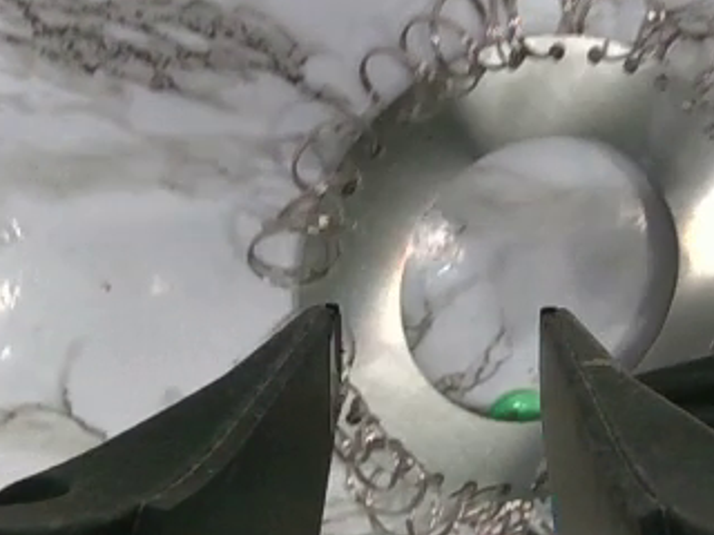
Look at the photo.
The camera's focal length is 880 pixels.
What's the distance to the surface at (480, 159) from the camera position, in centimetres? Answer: Approx. 23.5 cm
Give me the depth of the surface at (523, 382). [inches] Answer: Approx. 10.3 in
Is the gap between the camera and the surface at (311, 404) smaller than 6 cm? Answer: No
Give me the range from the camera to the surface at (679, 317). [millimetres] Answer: Approx. 269 mm
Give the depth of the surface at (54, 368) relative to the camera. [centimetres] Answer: Approx. 22.4 cm
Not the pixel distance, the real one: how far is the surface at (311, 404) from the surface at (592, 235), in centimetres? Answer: Approx. 15.4 cm
